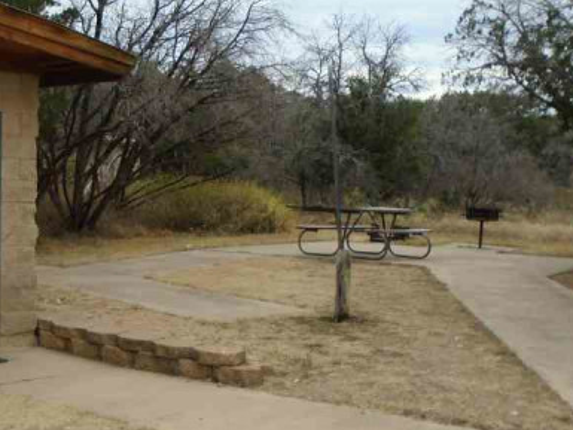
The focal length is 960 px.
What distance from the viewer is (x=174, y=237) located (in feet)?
77.0

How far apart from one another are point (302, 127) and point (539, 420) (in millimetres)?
22060

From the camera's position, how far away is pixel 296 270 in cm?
1588

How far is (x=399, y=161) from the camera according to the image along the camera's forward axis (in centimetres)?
3590

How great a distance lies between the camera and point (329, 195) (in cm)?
3488

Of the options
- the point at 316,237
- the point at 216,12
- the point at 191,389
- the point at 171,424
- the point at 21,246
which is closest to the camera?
the point at 171,424

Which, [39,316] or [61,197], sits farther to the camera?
[61,197]

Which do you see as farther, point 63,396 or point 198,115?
point 198,115

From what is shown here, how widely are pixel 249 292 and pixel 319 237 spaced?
39.8 ft

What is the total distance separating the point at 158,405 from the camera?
6536 millimetres

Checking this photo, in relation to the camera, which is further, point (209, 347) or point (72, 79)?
point (72, 79)

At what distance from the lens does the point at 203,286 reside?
43.0ft

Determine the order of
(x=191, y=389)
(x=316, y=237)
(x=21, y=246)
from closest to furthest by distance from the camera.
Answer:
(x=191, y=389), (x=21, y=246), (x=316, y=237)

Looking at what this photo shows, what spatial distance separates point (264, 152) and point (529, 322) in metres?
14.2

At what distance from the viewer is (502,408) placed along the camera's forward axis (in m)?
6.66

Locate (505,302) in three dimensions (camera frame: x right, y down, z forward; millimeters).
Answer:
(2693, 1092, 12059)

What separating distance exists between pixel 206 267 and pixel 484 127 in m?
25.1

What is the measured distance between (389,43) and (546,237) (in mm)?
11532

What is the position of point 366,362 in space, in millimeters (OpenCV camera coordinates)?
(678, 1250, 8151)

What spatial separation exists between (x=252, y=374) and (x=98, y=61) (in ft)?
10.6

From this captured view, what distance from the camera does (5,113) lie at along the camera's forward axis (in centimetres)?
854

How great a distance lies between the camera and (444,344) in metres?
9.08

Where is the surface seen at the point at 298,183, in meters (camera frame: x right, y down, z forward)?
(0.40, -1.09, 33.97)
